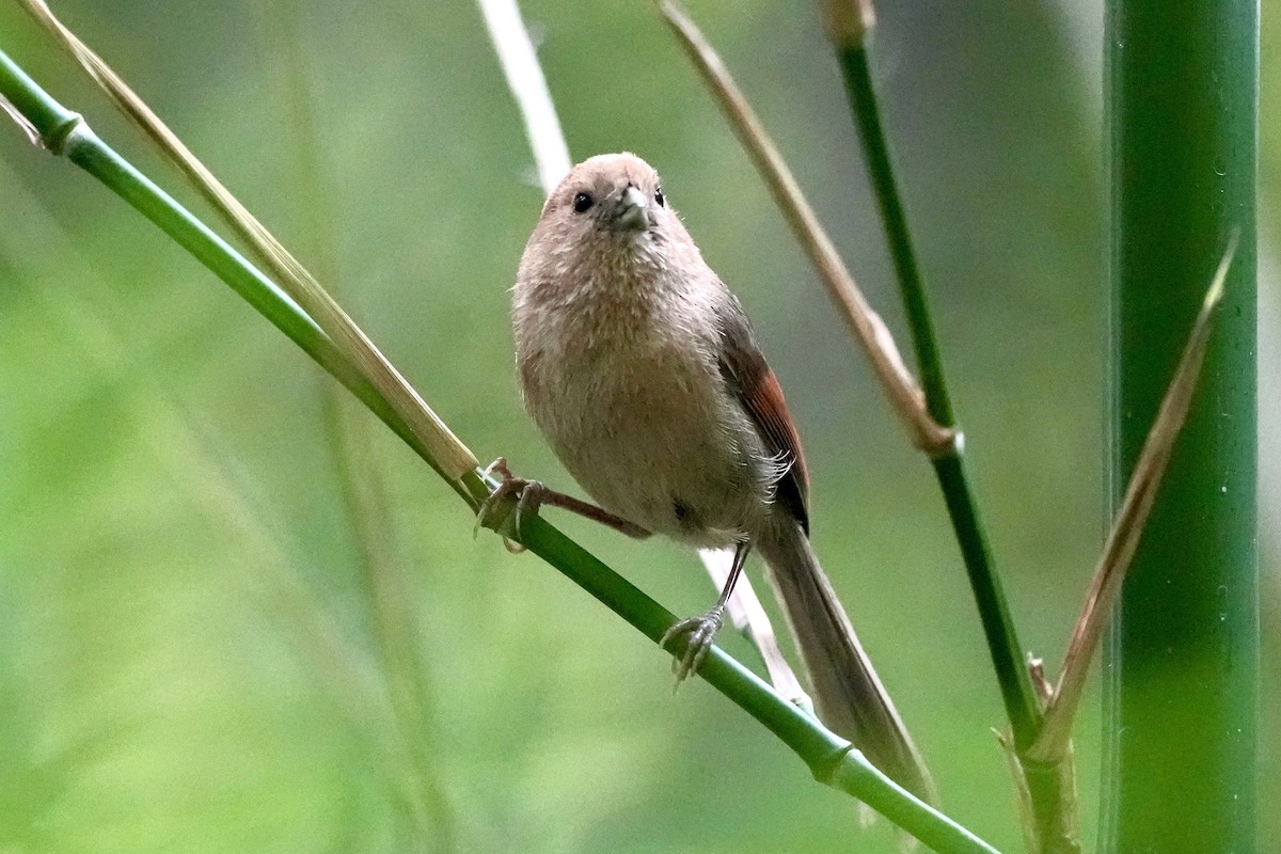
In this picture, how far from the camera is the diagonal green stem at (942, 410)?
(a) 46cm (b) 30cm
(b)
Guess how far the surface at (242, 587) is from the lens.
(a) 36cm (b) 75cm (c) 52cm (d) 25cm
(a)
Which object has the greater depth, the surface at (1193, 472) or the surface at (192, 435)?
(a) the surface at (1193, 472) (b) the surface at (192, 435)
(b)
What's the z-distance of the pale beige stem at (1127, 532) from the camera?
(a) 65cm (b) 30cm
(b)
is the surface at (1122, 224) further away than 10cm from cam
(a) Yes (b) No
(a)
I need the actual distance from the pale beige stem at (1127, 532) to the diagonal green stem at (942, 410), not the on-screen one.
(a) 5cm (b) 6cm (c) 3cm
(c)
